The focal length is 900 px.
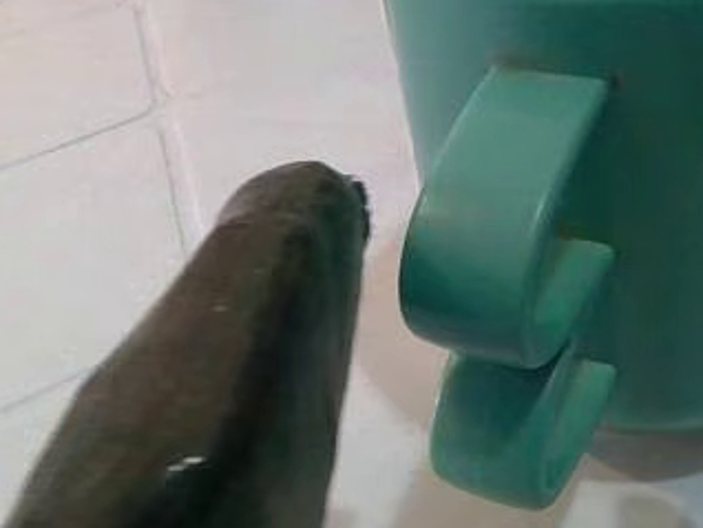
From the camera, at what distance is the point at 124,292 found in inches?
8.47

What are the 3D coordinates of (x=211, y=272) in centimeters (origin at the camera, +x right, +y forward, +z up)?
(-1.1, 7.7, 0.0)

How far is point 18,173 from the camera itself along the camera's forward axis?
268 mm

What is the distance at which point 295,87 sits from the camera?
27.6 cm

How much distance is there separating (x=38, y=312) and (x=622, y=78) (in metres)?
0.16

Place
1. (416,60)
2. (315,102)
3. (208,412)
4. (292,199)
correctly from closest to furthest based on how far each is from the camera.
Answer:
(208,412)
(292,199)
(416,60)
(315,102)

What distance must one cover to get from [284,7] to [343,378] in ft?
0.85

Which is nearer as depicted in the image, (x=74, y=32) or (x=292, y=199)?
(x=292, y=199)

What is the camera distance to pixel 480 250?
90 mm

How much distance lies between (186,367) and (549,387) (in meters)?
0.05

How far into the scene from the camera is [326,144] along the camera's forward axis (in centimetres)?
24.7

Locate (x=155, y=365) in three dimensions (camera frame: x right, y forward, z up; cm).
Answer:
(-1.3, 6.7, -0.7)

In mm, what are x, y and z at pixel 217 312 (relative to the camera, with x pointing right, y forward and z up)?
(-10, 71, -3)

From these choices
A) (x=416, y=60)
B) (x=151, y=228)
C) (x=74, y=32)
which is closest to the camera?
(x=416, y=60)

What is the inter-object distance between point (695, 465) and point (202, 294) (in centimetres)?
10.4

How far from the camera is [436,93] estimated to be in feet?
0.41

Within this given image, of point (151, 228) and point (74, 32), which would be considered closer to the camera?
point (151, 228)

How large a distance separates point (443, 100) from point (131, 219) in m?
0.13

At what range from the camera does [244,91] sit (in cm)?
28.0

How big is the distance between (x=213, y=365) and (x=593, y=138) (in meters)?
0.06

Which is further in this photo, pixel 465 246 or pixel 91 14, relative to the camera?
pixel 91 14

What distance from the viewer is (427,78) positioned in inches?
5.00

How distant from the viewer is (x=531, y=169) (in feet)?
0.32
